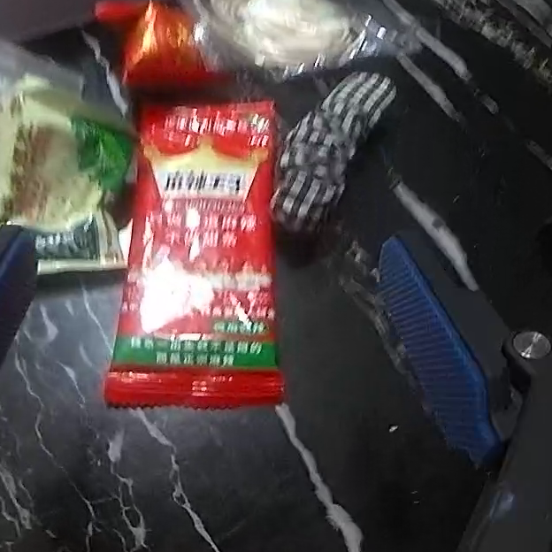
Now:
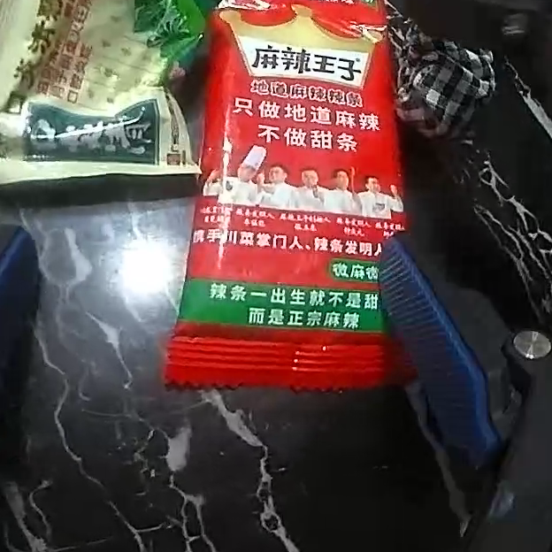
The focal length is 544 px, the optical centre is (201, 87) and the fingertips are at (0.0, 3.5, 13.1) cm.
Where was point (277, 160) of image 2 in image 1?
[178, 254]
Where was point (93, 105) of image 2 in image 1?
[54, 222]
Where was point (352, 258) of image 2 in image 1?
[228, 318]
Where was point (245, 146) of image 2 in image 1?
[156, 246]
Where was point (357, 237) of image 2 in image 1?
[233, 304]
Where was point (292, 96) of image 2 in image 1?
[191, 208]
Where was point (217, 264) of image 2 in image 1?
[136, 325]
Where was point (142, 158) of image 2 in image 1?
[88, 258]
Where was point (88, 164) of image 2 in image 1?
[53, 263]
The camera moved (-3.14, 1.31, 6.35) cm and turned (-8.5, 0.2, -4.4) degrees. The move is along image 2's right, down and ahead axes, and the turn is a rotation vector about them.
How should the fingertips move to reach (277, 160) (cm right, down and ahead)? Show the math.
Same point in image 1: (178, 254)
Lens distortion: small
With the camera's turn undone = (178, 254) rotated by (8.5, -0.2, 4.4) degrees = (168, 167)
Parallax in x = 168 - 277 = -109 px
Pixels from centre = 168 - 201 = -33 px
Depth = (focal length · move right - pixels from centre · move ahead) / parallax = (544 · (-3.14) - (-33) · 6.35) / (-109) = (-1708.16 - (-209.55)) / (-109) = -1498.61 / (-109) = 13.7 cm
Right of the camera = (x - centre x) · depth / focal length = (277 - 201) · 13.7 / 544 = 1.9 cm
Down from the camera = (y - centre y) · depth / focal length = (160 - 87) · 13.7 / 544 = 1.8 cm
Offset = (right, down, depth) - fingertips = (1.9, 1.8, 13.7) - (0.0, 3.5, 13.1) = (1.9, -1.7, 0.6) cm
Between the fingers? maybe
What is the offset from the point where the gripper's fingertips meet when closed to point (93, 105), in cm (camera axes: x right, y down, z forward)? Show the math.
Same point in image 1: (54, 222)
Lens distortion: too large to triangulate
Estimated depth ≈ 13.5 cm
Right of the camera = (x - centre x) · depth / focal length = (93 - 201) · 13.5 / 544 = -2.7 cm
Down from the camera = (y - centre y) · depth / focal length = (105 - 87) · 13.5 / 544 = 0.4 cm
Offset = (right, down, depth) - fingertips = (-2.7, 0.4, 13.5) - (0.0, 3.5, 13.1) = (-2.7, -3.1, 0.4) cm
Between the fingers? no
